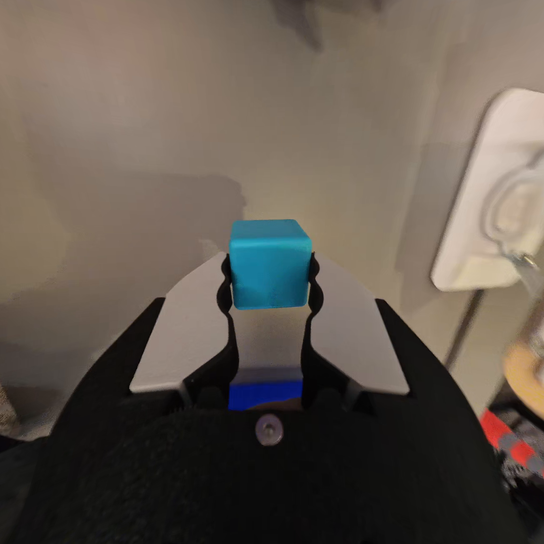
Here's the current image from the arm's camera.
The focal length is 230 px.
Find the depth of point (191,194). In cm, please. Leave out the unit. 20.0
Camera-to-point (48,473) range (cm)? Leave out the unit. 4.6
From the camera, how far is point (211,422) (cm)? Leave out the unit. 5.0
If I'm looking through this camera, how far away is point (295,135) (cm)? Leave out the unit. 20.1
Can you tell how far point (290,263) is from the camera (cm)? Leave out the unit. 11.5
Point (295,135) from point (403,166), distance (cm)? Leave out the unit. 12.0
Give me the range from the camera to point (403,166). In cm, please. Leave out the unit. 23.6
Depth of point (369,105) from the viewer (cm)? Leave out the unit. 20.6
